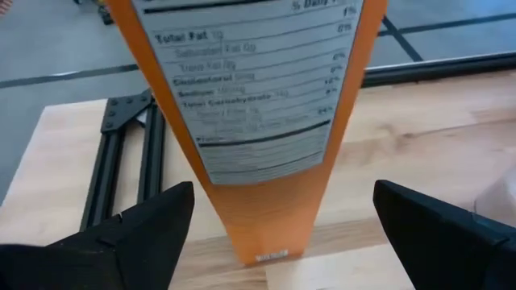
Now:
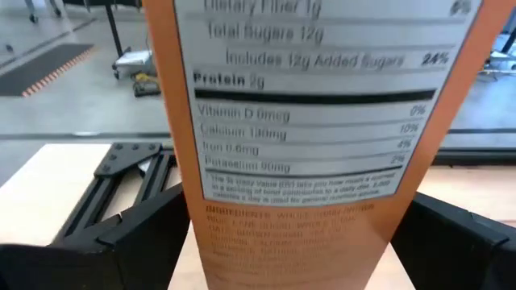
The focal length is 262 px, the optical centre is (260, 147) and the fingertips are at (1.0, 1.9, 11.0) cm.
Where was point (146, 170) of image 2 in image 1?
[144, 121]
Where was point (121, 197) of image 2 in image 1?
[129, 150]
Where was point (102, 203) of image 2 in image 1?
[115, 159]
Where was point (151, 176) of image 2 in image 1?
[150, 128]
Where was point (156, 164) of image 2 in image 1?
[152, 116]
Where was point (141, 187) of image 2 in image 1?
[144, 140]
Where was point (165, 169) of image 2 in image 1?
[161, 122]
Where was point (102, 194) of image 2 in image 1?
[113, 150]
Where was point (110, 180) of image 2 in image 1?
[116, 135]
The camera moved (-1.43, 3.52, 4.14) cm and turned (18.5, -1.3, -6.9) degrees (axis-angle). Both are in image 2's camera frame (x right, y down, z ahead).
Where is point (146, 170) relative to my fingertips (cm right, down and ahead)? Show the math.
In image 1: (144, 121)
Lens distortion: small
Without the rotation = (144, 121) rotated by (-18.5, 1.3, 6.9) degrees = (149, 193)
Parallax in y = 193 - 170 = 23 px
Pixels from centre = 193 - 147 = 46 px
Depth = (focal length * move down - pixels from centre * move ahead) / parallax = (262 * 3.52 - 46 * 4.14) / 23 = (922.24 - 190.44) / 23 = 731.8 / 23 = 31.8 cm
Right of the camera ~ -14.0 cm
Down from the camera ~ 2.8 cm
From the fingertips = (right, down, depth) - fingertips = (-14.0, 2.8, 31.8) - (1.0, 1.9, 11.0) = (-15.0, 0.9, 20.8) cm
Would the fingertips close on that exact spot? no
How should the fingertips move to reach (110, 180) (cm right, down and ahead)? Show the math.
In image 1: (116, 135)
Lens distortion: small
Without the rotation = (116, 135) rotated by (-18.5, 1.3, 6.9) degrees = (117, 203)
Parallax in y = 203 - 180 = 23 px
Pixels from centre = 203 - 147 = 56 px
Depth = (focal length * move down - pixels from centre * move ahead) / parallax = (262 * 3.52 - 56 * 4.14) / 23 = (922.24 - 231.84) / 23 = 690.4 / 23 = 30.0 cm
Right of the camera ~ -17.4 cm
Down from the camera ~ 3.9 cm
From the fingertips = (right, down, depth) - fingertips = (-17.4, 3.9, 30.0) - (1.0, 1.9, 11.0) = (-18.4, 2.0, 19.0) cm
Would the fingertips close on that exact spot? no
